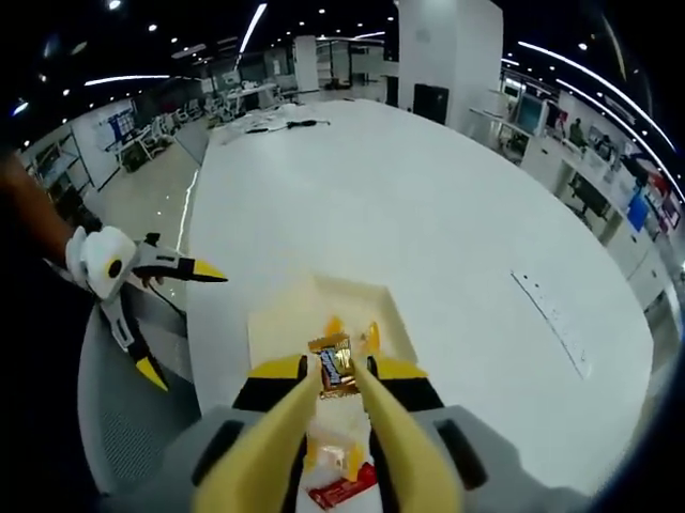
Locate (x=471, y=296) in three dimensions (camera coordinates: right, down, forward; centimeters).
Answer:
(21.9, 6.4, 32.5)

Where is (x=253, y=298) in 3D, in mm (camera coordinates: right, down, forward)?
(-138, 65, 339)

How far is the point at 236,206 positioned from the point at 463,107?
280.3 cm

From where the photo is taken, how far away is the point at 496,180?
587 millimetres

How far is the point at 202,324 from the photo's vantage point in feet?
1.008

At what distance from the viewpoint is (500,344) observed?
26.4cm

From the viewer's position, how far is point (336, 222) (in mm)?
451

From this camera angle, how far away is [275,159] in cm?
67.8

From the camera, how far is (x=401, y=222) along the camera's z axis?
446 mm

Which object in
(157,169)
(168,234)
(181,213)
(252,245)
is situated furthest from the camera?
(157,169)

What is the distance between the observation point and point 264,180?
587 mm

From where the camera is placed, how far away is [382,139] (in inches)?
30.49

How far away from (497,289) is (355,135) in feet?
2.518

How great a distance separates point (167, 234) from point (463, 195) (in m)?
2.410

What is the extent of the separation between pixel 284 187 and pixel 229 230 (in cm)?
18.6

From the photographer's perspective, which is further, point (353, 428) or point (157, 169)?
point (157, 169)

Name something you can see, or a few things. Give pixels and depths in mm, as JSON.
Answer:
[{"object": "tray", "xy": [276, 321], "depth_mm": 305}, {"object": "small brown-and-gold wrapped candy bar", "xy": [334, 367], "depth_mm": 124}]
